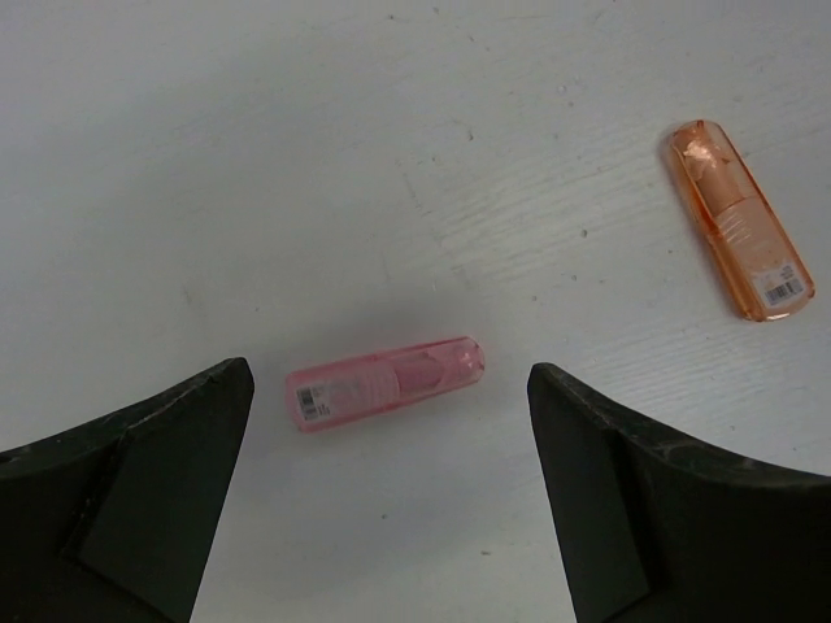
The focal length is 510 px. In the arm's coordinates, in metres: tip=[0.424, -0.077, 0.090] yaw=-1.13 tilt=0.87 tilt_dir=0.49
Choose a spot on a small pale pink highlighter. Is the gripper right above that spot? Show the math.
Small pale pink highlighter: pixel (333, 395)
Spot straight below the gripper: (402, 354)
Gap right in the picture ≈ -0.029 m
Gap up in the picture ≈ -0.017 m
Picture right, in the arm's axes = (cos(yaw), sin(yaw)) = (cos(-1.13), sin(-1.13)) = (0.427, -0.904)
Picture up, in the arm's axes = (-sin(yaw), cos(yaw)) = (0.904, 0.427)
Move = gap right × picture right + gap up × picture up = -0.029 × (0.427, -0.904) + (-0.017) × (0.904, 0.427) = (-0.028, 0.019) m
Goal = tip + move = (0.424, -0.077) + (-0.028, 0.019) = (0.396, -0.058) m
Distance to move = √((-0.028)² + 0.019²) = 0.034 m
Lined up (within 0.02 m)? 0.034 ≥ 0.02, so no
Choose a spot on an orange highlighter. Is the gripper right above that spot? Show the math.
Orange highlighter: pixel (766, 275)
Spot straight below the gripper: (402, 354)
Gap right in the picture ≈ 0.142 m
Gap up in the picture ≈ 0.032 m
Picture right, in the arm's axes = (cos(yaw), sin(yaw)) = (cos(-1.13), sin(-1.13)) = (0.427, -0.904)
Picture up, in the arm's axes = (-sin(yaw), cos(yaw)) = (0.904, 0.427)
Move = gap right × picture right + gap up × picture up = 0.142 × (0.427, -0.904) + 0.032 × (0.904, 0.427) = (0.090, -0.115) m
Goal = tip + move = (0.424, -0.077) + (0.090, -0.115) = (0.514, -0.192) m
Distance to move = √(0.090² + (-0.115)²) = 0.146 m
Lined up (within 0.02 m)? 0.146 ≥ 0.02, so no
